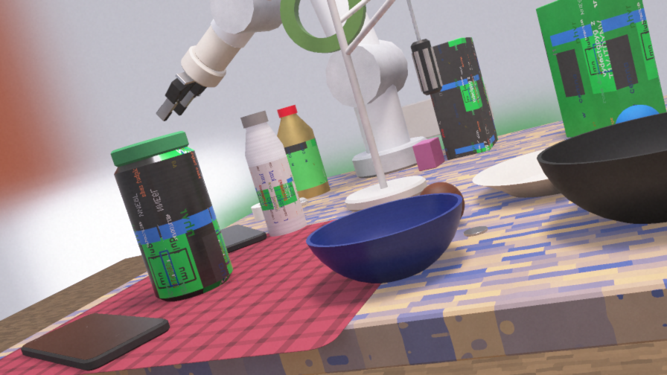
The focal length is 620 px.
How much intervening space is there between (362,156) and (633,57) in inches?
16.47

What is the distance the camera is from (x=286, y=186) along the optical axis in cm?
70.8

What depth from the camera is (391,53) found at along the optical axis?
0.97m

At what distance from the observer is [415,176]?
0.76m

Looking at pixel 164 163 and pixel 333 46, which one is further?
pixel 333 46

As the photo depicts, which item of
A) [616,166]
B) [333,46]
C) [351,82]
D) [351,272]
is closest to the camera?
[616,166]

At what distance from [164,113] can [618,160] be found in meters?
0.99

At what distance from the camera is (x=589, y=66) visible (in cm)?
72.2

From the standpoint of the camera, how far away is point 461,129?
2.939ft

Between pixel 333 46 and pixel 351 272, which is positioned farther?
pixel 333 46

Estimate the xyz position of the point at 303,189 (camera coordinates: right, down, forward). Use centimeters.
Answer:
(-4.6, 0.3, 94.3)

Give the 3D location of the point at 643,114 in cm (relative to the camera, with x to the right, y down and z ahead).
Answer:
(29.6, -6.9, 58.9)

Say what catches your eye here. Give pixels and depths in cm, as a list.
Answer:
- screwdriver (424, 61): 63.8 cm
- bottle (302, 154): 93.5 cm
- jar (172, 216): 52.9 cm
- coin (475, 231): 48.2 cm

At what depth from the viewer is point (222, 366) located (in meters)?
0.41

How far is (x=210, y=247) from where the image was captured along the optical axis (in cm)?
54.6

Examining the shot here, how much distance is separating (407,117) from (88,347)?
2253mm

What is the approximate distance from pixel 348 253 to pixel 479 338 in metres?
0.10

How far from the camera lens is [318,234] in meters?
0.47
